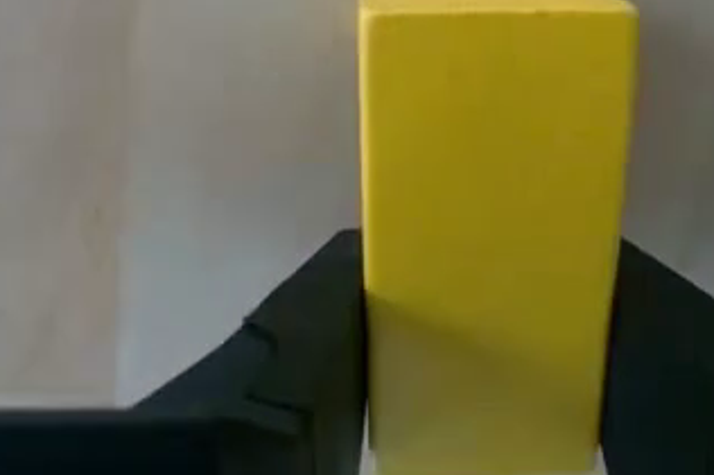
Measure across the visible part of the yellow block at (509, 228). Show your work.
Real size ≈ 2.8 cm
Edge pixels: (364, 228), (617, 228)
Size in the image = 617 - 364 = 253 px
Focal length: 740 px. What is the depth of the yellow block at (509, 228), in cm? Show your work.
Depth = focal length × real size / size in the image = 740 × 2.8 / 253 = 8.2 cm
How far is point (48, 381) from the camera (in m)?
0.124
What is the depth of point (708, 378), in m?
0.065
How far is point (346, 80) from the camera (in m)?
0.110
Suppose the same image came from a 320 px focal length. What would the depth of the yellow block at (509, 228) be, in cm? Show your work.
Depth = focal length × real size / size in the image = 320 × 2.8 / 253 = 3.5 cm
